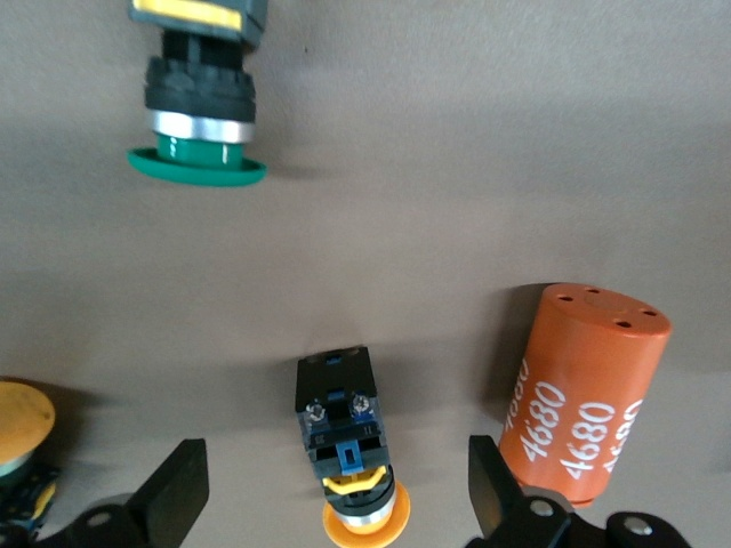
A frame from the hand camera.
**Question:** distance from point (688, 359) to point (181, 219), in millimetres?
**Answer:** approximately 232 millimetres

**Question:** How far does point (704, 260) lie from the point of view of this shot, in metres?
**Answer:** approximately 0.188 metres

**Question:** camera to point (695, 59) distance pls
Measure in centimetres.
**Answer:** approximately 15.4 centimetres

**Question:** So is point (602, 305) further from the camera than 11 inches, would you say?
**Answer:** no

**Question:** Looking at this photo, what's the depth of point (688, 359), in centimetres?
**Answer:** approximately 20.9 centimetres

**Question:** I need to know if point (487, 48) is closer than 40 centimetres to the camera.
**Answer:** yes

